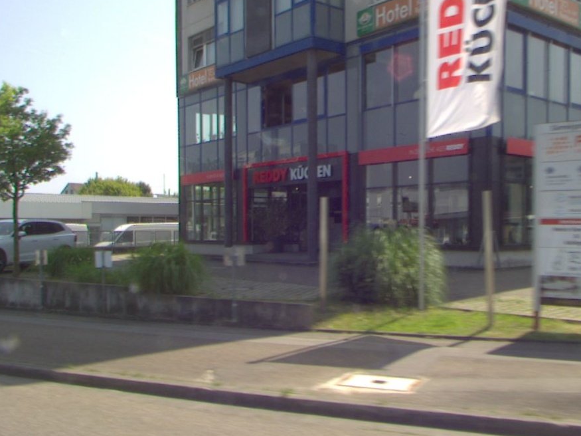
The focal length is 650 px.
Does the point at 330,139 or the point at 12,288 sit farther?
the point at 330,139

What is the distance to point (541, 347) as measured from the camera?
810 cm

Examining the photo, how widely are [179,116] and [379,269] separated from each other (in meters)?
22.9

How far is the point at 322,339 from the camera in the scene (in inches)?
368

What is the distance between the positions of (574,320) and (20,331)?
8.96 metres

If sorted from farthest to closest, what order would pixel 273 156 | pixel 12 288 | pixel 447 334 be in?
pixel 273 156
pixel 12 288
pixel 447 334

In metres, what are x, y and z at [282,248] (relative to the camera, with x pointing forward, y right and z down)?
(27.30, -0.30, 1.24)

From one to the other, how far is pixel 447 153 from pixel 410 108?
2210mm

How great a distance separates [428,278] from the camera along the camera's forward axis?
11.8 metres

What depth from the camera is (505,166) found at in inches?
732

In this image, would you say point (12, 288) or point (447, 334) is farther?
point (12, 288)

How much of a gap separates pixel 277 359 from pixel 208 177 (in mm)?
22786

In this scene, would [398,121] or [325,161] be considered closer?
[398,121]

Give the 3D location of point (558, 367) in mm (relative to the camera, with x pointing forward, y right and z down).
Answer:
(6915, 2948, 1576)

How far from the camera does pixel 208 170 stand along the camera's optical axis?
30327 mm

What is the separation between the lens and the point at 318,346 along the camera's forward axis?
8.71 meters

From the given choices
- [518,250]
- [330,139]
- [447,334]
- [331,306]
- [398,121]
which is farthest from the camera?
[330,139]

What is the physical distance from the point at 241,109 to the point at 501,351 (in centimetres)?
2179

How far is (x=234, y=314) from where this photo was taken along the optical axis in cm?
1141

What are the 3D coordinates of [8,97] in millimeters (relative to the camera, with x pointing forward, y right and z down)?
(16424, -6780, -2784)

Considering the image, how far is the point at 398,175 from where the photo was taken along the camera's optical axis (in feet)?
69.6

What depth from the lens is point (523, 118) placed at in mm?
19194

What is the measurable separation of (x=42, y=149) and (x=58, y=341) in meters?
7.73
